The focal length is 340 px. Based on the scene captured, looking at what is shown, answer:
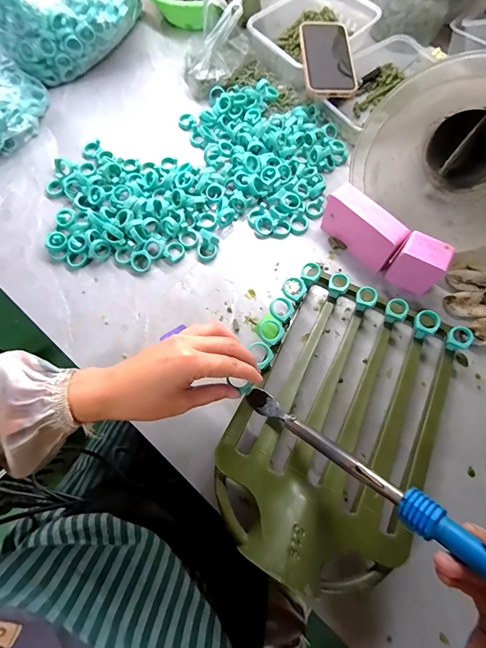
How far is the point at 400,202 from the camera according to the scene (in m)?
0.472

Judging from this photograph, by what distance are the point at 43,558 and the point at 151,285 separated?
0.315 m

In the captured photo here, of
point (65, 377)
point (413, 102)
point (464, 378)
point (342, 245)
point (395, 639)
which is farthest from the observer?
point (342, 245)

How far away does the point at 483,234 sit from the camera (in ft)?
1.351

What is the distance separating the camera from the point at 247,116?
54.5 centimetres

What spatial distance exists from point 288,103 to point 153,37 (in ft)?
1.056

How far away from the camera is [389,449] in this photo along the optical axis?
0.368 m

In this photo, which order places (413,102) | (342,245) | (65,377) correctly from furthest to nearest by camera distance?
(342,245)
(413,102)
(65,377)

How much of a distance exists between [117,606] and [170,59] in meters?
0.831

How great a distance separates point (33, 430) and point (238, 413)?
186 mm

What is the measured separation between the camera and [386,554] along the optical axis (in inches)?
12.28

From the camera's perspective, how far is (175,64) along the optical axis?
2.087 ft

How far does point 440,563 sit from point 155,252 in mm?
450

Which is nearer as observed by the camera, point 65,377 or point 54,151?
point 65,377

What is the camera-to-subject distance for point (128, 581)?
32.2cm

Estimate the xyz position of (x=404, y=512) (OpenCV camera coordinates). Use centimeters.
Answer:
(11.5, 13.4, 24.0)

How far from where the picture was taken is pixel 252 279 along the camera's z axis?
0.469m

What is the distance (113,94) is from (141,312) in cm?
43.7

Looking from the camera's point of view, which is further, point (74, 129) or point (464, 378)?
point (74, 129)

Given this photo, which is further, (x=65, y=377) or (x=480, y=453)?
(x=480, y=453)

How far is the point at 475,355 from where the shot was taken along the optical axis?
0.431 meters

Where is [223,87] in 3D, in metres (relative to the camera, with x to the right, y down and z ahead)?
(-0.033, -0.401, 0.574)

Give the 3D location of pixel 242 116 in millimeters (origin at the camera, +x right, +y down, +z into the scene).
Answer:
(-1, -339, 552)
